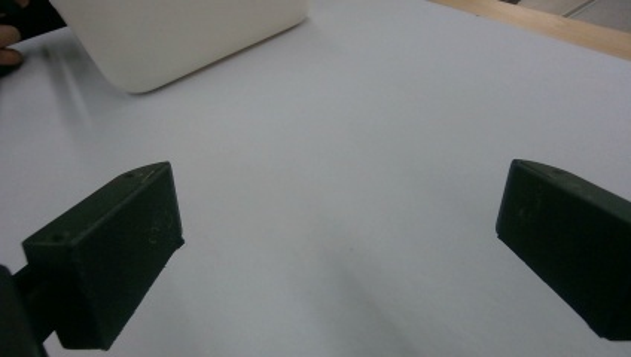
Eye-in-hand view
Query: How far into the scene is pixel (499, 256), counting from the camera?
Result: 174 mm
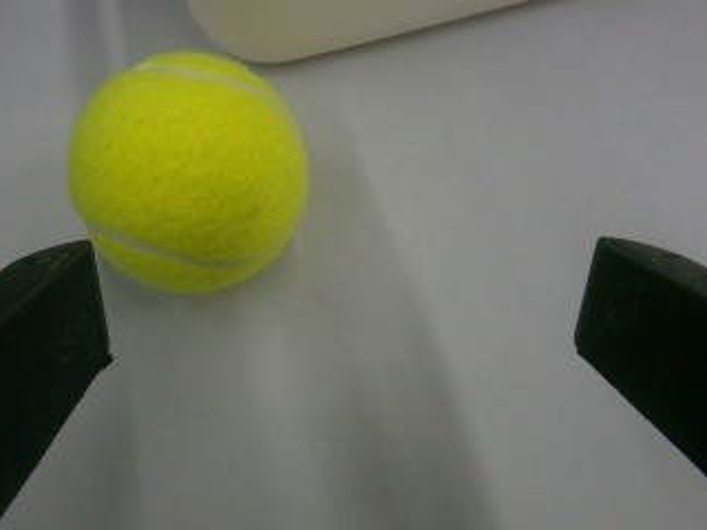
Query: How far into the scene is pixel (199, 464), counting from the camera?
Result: 141 mm
